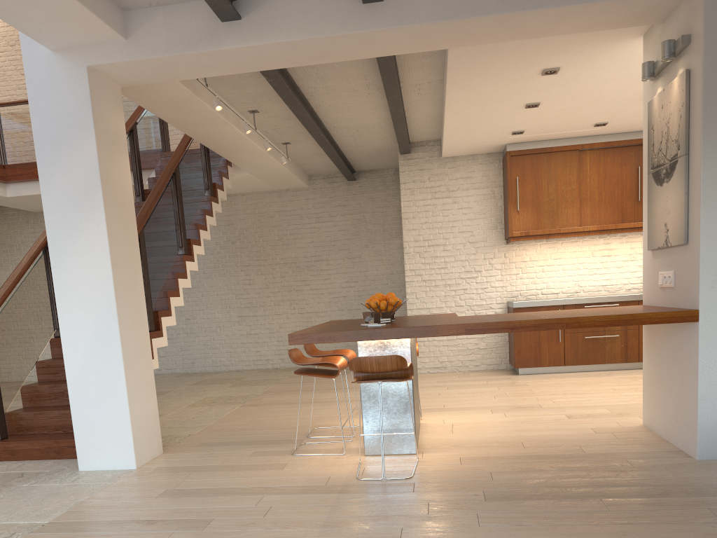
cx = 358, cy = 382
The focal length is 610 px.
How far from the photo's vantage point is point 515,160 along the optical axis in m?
7.40

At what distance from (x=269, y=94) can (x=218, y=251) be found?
4581 millimetres

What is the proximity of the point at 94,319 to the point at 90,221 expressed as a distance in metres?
0.67

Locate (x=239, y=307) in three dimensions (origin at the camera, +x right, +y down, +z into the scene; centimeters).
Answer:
(-197, -124, 1013)

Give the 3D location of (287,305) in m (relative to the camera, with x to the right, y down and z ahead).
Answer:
(-1.17, -1.28, 10.02)

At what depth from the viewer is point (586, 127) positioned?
22.4ft

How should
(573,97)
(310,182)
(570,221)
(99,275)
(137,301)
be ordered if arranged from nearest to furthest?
(99,275), (137,301), (573,97), (570,221), (310,182)

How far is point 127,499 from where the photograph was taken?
3.72m

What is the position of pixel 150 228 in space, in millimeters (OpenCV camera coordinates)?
(-2007, -1496, 5901)

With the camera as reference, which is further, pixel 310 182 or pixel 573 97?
pixel 310 182

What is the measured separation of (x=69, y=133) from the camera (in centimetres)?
409

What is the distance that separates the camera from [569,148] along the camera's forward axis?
728cm

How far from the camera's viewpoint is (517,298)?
8057 mm

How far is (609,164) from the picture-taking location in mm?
7321

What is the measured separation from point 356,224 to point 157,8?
5921mm

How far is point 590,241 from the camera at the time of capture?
784 cm

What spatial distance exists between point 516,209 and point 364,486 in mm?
5081

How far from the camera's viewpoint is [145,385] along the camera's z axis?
15.1 ft

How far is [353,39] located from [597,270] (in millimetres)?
5127

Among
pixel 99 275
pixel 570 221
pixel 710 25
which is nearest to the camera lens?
pixel 710 25

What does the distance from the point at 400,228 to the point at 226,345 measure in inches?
136

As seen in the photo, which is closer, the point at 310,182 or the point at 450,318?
the point at 450,318

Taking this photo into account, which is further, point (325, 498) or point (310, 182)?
point (310, 182)
